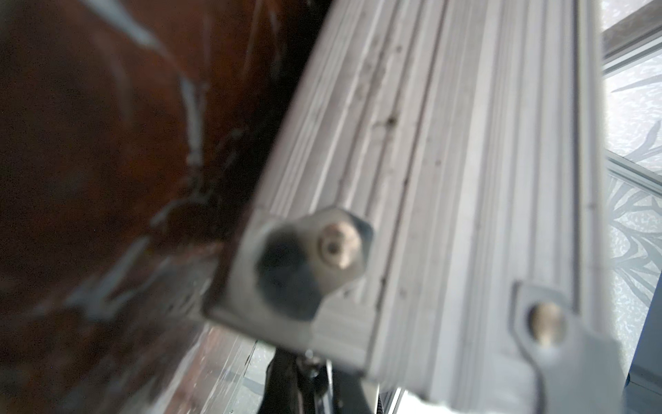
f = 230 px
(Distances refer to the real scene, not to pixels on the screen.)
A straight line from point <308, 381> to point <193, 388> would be 59 mm long.
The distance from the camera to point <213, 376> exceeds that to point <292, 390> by 62 mm.
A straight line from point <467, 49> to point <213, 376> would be 172 mm long.
